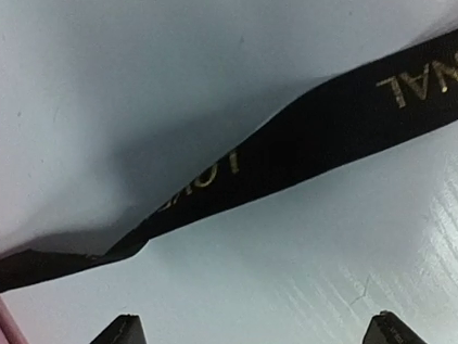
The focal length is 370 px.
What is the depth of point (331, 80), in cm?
10.7
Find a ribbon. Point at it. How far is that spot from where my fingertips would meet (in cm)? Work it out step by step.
Where the fingertips would meet: pixel (261, 334), depth ~ 9.4 cm
Ribbon: pixel (348, 118), depth ~ 10.9 cm
Forward = object depth - fingertip depth = 10.9 - 9.4 = 1.5 cm
Right of the fingertips ~ 2.6 cm
Down from the fingertips ~ -6.0 cm
Straight-line distance = sqrt(forward**2 + right**2 + down**2) = sqrt(1.5**2 + 2.6**2 + (-6.0)**2) = 6.7 cm
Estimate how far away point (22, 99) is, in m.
0.148
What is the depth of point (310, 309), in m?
0.133
